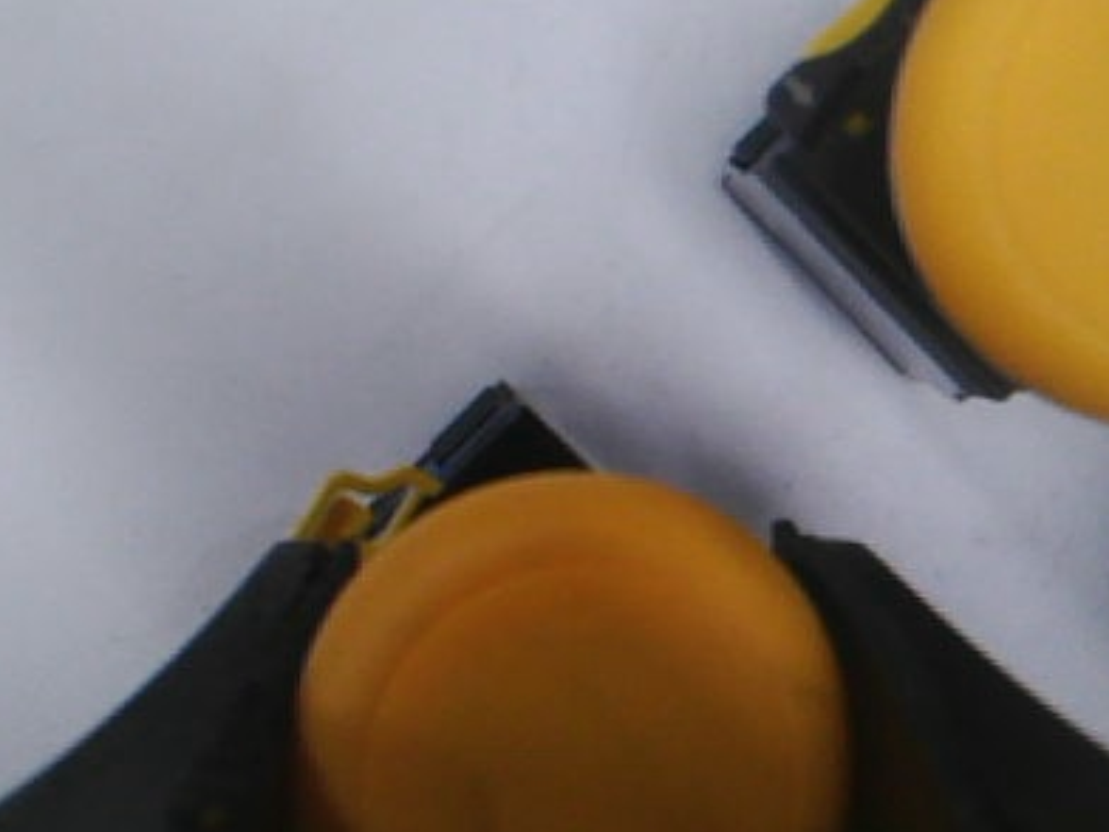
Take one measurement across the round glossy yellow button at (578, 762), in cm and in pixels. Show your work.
Physical size ≈ 3.7 cm
Edges: (301, 762), (847, 762)
Size in the image = 847 - 301 = 546 px
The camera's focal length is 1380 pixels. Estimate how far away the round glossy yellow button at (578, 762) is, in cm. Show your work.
Distance = focal length × physical size / size in the image = 1380 × 3.7 / 546 = 9.4 cm
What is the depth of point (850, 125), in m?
0.12
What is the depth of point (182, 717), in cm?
8.8
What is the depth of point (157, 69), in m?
0.16
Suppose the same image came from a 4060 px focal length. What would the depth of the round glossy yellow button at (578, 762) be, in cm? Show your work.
Distance = focal length × physical size / size in the image = 4060 × 3.7 / 546 = 27.5 cm
